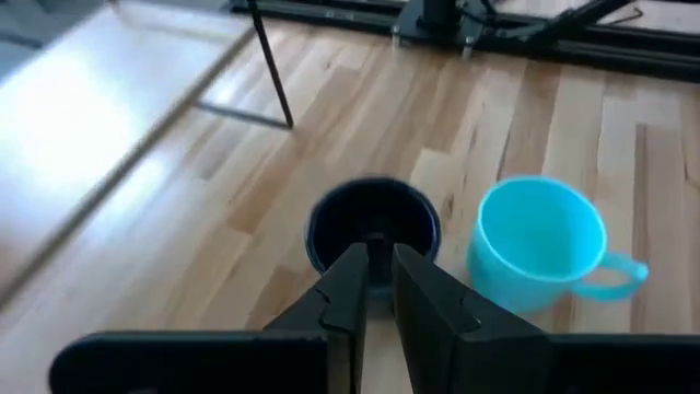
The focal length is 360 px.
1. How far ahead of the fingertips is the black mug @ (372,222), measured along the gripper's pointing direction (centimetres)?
about 21.5 centimetres
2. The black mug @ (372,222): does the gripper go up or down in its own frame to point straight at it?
down
